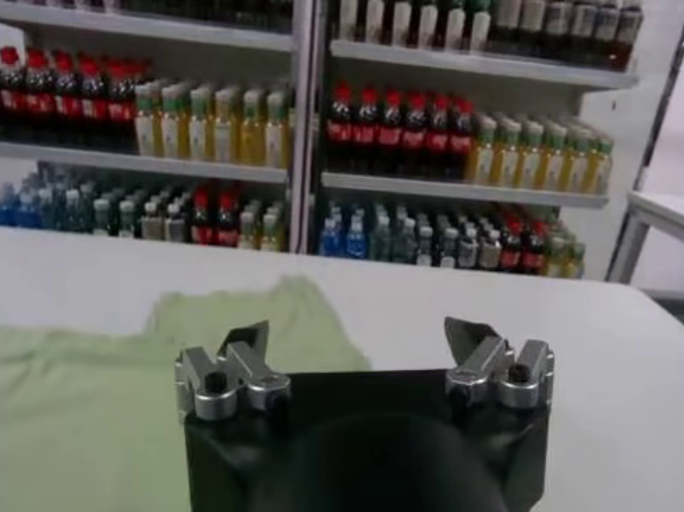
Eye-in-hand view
Question: Range to the shirt at (85, 390)? (Unit: m) Leave out the unit.
Answer: 0.34

Question: need distance the shirt at (85, 390) to the bare table at (644, 390)
(Unit: m) Leave out the unit.
Answer: 0.46

Question: Guess how far the bare table at (644, 390) is from the lens. (Unit: m) Leave out the unit.
Answer: 0.40

